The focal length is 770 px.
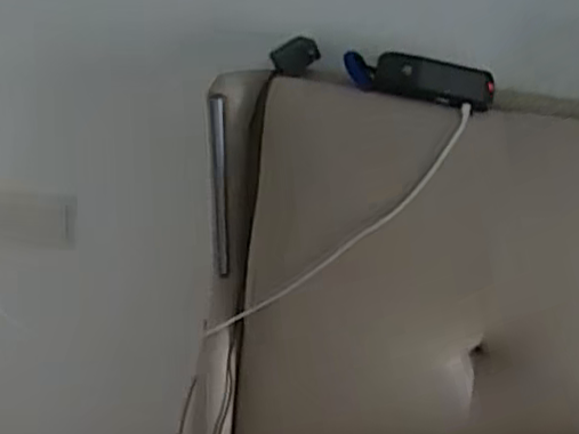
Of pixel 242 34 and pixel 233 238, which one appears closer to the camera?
pixel 242 34

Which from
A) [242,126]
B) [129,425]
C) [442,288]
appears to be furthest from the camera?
[129,425]

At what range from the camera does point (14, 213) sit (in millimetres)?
1124

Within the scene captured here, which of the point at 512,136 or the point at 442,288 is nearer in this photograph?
the point at 442,288

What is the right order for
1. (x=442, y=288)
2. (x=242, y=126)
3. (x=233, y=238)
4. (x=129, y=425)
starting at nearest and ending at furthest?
1. (x=442, y=288)
2. (x=242, y=126)
3. (x=233, y=238)
4. (x=129, y=425)

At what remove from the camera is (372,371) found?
0.97 metres

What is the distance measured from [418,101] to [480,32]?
0.802 ft

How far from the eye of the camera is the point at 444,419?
1007 millimetres

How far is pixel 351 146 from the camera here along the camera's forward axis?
1.06 meters

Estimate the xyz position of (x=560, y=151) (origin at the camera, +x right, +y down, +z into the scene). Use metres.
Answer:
(0.343, -0.083, 0.963)

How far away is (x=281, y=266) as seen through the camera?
115.0 cm

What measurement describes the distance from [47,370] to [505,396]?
0.81 meters

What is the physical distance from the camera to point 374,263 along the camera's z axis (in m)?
0.87

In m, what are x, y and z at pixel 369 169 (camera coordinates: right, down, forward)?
(0.111, -0.066, 1.065)

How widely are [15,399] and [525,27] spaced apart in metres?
1.09

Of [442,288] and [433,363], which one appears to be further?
[433,363]

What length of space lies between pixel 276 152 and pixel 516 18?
1.395 feet

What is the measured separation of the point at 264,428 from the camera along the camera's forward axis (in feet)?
3.39

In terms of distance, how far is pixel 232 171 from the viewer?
3.747 feet

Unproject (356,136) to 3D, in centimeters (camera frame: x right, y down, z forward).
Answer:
(9.2, -10.9, 104.2)

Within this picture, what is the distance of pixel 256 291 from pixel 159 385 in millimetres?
362

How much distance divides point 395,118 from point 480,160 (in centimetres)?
13.0

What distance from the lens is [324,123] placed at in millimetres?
1041
